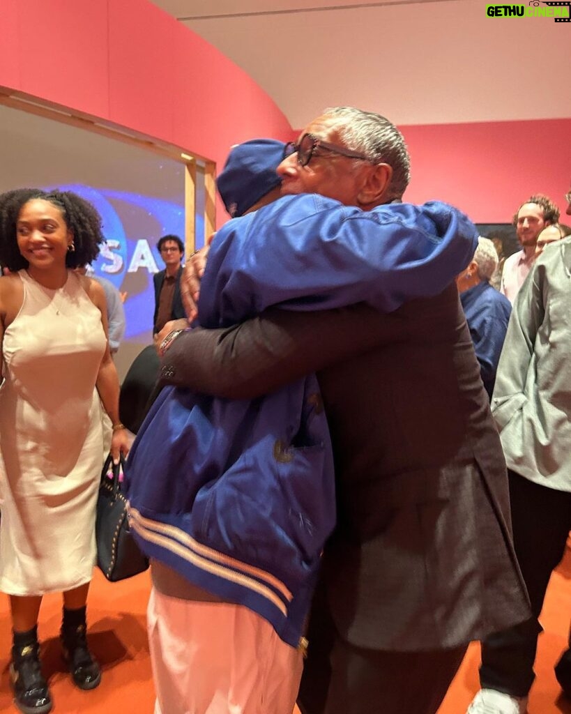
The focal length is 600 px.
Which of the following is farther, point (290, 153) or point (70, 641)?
point (70, 641)

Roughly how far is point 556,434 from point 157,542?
1202 mm

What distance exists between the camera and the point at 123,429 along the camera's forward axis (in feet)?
7.11

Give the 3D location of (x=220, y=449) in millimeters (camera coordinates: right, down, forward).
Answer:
(-92, 131, 847)

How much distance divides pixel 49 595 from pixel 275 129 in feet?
16.9

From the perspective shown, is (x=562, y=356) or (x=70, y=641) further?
(x=70, y=641)

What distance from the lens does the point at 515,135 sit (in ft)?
21.0

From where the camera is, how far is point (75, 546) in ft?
6.84

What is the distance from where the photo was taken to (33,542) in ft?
6.66

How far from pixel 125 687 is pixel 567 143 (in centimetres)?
643

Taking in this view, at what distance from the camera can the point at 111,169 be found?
6.19m

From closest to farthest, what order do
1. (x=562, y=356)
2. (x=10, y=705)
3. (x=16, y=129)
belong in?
(x=562, y=356) < (x=10, y=705) < (x=16, y=129)

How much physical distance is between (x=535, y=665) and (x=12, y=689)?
1.92 m

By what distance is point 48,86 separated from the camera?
3238 millimetres

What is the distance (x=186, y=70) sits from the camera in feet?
15.0

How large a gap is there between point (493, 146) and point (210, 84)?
3.25 meters

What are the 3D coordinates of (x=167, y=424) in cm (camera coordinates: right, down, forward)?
(-18, 10, 89)

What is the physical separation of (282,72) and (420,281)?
6.99 metres

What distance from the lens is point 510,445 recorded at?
5.68 ft

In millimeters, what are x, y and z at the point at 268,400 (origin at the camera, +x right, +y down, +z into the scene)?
(-25, 63, 864)

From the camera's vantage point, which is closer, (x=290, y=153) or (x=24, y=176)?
(x=290, y=153)

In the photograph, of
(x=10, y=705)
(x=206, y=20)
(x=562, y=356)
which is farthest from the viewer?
(x=206, y=20)

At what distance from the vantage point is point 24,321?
192 centimetres
